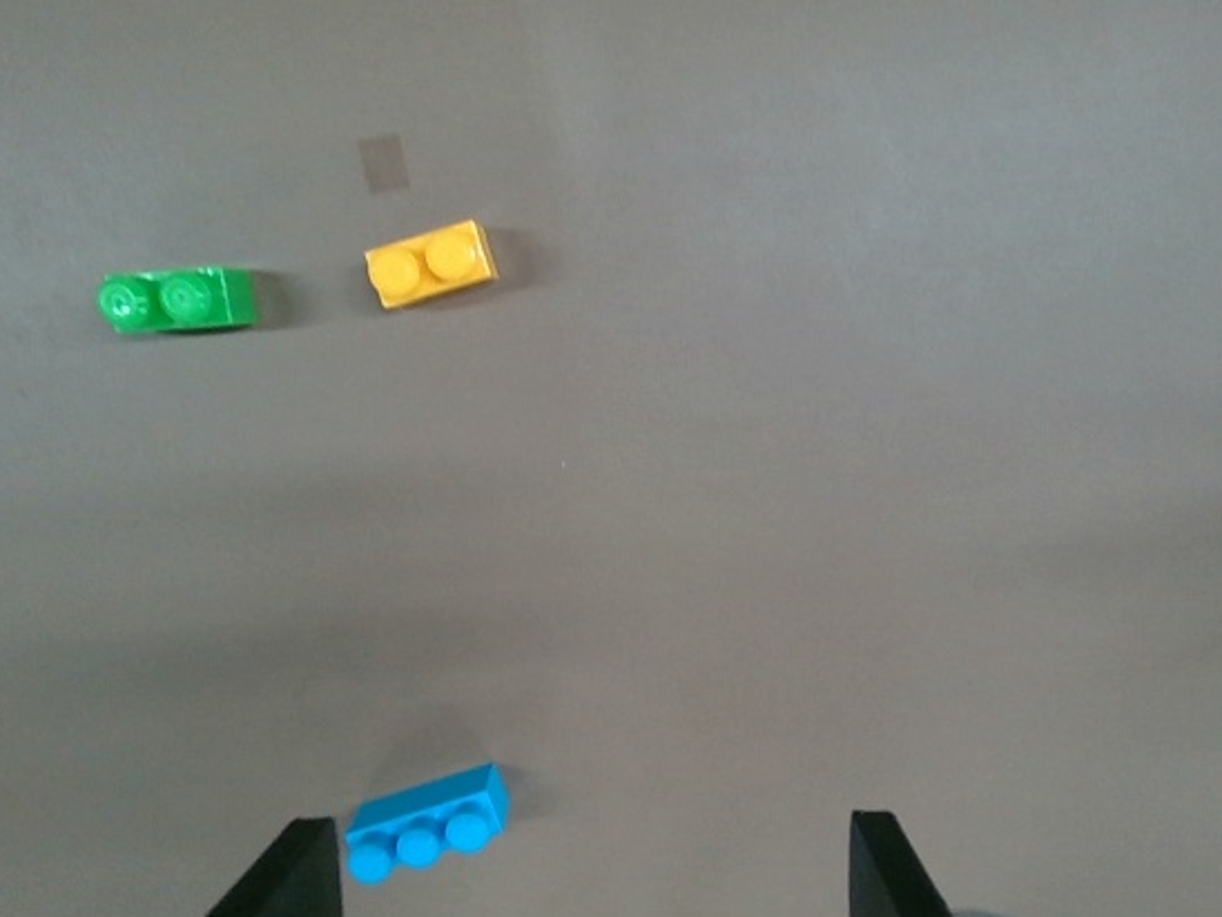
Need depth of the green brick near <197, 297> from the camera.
Close to 45.1 centimetres.
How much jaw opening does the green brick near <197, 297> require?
I'd say 3.1 centimetres.
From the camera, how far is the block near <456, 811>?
Estimated at 53.7 centimetres.
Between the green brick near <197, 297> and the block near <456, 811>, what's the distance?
Best guess: 33.3 centimetres.
